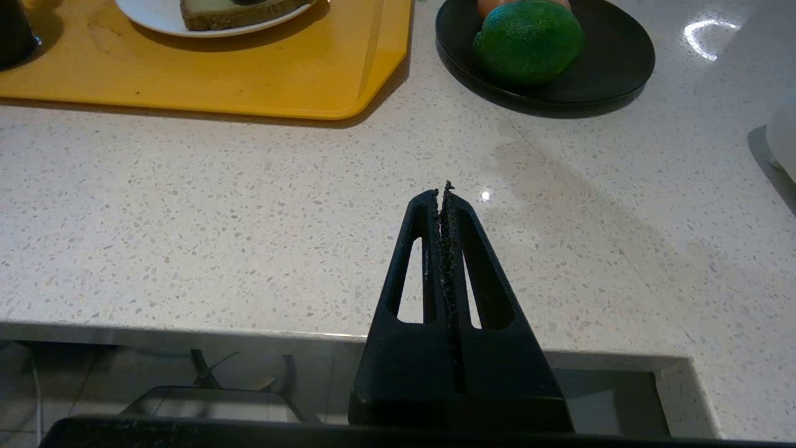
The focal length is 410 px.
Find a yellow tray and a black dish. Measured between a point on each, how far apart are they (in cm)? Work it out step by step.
Yellow tray: at (305, 69), depth ≈ 35.4 cm
Black dish: at (609, 72), depth ≈ 35.9 cm
Difference across the image ≈ 27.0 cm
Depth difference = 35.9 - 35.4 = 0.5 cm
Straight-line distance = sqrt(difference across the image^2 + depth difference^2) = sqrt(27.0^2 + 0.5^2) = 27.0 cm
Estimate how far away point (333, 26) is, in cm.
39.4
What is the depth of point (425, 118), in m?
0.328
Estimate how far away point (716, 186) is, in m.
0.302
